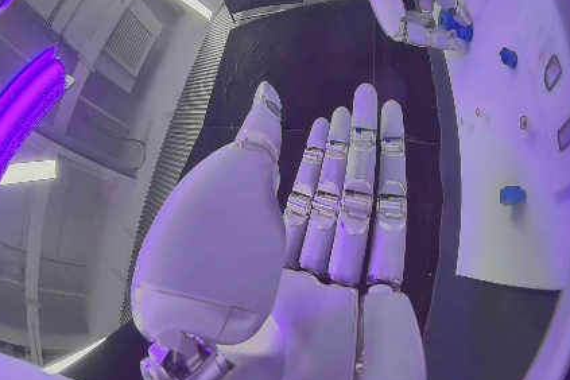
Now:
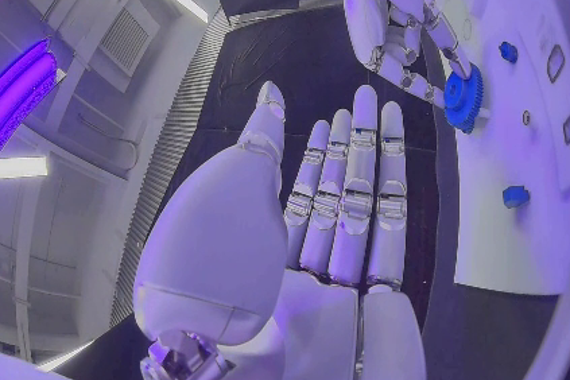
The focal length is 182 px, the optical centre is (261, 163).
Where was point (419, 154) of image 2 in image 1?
[423, 147]
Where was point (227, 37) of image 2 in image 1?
[231, 33]
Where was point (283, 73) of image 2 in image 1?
[288, 69]
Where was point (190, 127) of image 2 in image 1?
[197, 124]
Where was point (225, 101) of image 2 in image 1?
[231, 98]
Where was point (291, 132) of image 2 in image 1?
[295, 127]
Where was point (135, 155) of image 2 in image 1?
[142, 154]
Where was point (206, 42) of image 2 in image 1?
[210, 39]
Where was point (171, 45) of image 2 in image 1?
[175, 43]
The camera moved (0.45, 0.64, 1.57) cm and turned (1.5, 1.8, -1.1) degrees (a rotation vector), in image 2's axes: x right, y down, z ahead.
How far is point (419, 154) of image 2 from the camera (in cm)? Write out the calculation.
Match in image 1: (423, 147)
Lens distortion: too large to triangulate
Depth ≈ 56.4 cm
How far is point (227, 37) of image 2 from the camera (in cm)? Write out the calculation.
Match in image 1: (231, 33)
Lens distortion: too large to triangulate
Depth ≈ 145.4 cm
